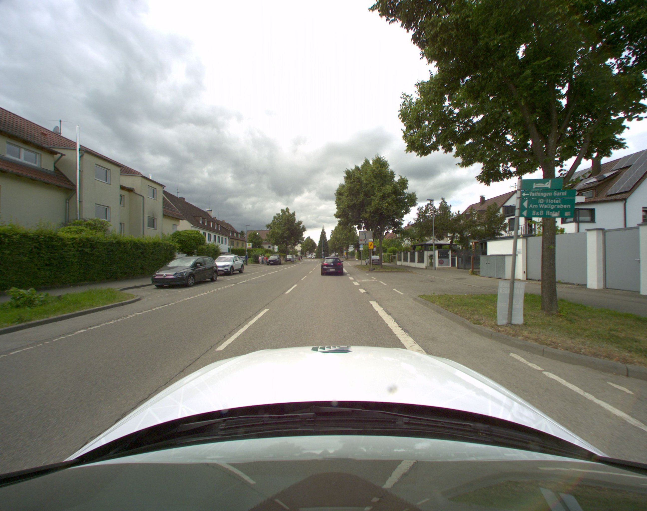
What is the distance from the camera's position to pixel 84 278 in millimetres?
12259

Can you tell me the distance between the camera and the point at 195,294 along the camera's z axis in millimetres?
9634

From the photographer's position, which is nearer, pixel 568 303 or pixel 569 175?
pixel 569 175

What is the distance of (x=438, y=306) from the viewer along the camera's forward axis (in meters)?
6.46

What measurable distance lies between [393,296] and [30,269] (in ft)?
48.0

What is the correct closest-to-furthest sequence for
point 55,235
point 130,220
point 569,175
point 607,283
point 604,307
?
point 569,175 < point 604,307 < point 607,283 < point 55,235 < point 130,220

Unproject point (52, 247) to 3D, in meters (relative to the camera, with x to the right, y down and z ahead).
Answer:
(-12.21, -0.28, 10.70)

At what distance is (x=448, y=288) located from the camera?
10638 mm

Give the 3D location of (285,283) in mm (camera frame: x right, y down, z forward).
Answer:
(-2324, 1587, 13180)

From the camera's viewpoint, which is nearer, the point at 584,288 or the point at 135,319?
the point at 135,319

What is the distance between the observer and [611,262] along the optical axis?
28.3 ft

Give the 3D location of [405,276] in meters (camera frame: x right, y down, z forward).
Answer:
(5.19, 1.51, 16.28)

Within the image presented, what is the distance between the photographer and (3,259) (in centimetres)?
899

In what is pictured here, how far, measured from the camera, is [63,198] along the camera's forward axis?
15.7m

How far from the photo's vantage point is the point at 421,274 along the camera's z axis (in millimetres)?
17938

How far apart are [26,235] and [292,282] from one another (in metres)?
11.1

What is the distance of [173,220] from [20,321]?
25.0 meters

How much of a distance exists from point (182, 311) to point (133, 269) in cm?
1171

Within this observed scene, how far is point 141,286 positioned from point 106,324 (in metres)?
8.51

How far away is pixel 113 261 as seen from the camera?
13689 mm

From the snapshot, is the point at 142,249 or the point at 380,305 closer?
the point at 380,305

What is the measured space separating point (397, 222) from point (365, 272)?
22.6ft

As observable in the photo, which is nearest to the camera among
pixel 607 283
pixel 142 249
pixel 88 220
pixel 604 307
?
pixel 604 307
